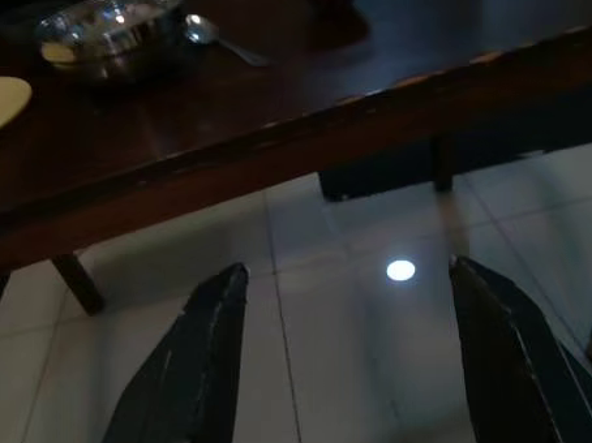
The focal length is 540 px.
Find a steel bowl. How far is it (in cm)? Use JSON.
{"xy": [118, 37], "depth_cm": 51.8}
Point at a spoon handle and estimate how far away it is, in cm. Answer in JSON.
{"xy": [248, 56], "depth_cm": 56.5}
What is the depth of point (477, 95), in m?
0.493
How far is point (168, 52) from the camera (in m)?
0.570
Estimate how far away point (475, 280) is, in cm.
10.1
